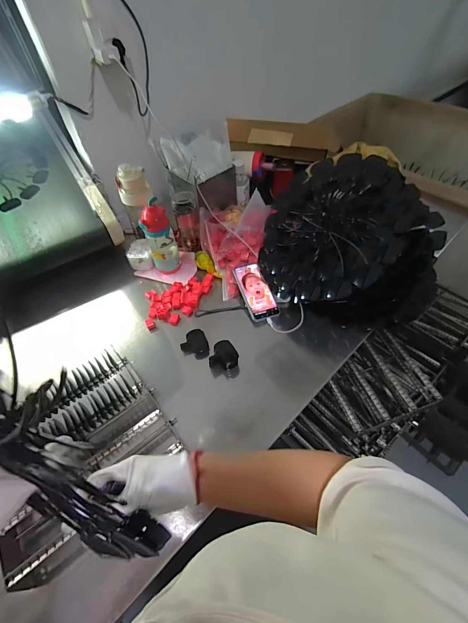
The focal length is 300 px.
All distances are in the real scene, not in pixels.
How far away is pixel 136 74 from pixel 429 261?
942 millimetres

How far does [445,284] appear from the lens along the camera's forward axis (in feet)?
3.906

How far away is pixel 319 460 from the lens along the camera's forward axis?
37.4 cm

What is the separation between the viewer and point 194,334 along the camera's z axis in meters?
0.742

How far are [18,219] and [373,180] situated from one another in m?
0.938

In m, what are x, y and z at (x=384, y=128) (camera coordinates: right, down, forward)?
(0.784, -0.950, 1.580)

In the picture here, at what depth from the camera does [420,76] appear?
1.875 metres

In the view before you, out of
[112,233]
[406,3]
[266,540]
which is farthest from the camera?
[406,3]

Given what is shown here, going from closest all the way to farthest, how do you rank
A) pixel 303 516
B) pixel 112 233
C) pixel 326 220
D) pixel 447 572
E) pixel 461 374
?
pixel 447 572 < pixel 303 516 < pixel 326 220 < pixel 112 233 < pixel 461 374

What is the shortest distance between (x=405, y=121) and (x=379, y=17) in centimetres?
80.2

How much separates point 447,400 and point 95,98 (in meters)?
1.500

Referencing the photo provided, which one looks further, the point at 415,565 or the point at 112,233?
the point at 112,233

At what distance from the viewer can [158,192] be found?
1124mm

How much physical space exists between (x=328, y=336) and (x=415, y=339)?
0.760 m

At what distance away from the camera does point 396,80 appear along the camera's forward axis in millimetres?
1946

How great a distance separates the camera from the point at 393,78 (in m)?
1.945

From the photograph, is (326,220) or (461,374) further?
(461,374)

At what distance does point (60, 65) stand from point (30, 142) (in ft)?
1.036

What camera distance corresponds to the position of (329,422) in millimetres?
965

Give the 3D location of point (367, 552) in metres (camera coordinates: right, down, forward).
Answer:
(0.095, 0.172, 0.217)

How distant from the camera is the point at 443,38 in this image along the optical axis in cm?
173.7

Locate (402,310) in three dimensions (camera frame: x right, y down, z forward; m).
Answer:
(0.429, -0.003, 0.773)

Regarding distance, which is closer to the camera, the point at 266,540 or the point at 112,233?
the point at 266,540
